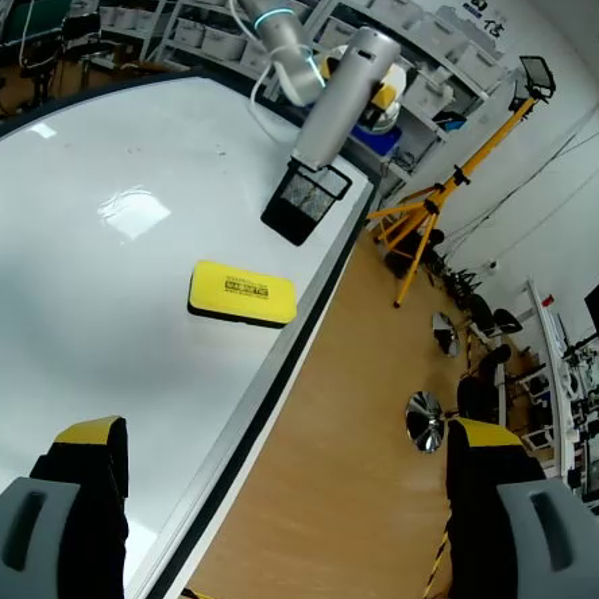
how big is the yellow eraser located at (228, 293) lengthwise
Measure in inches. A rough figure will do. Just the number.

4

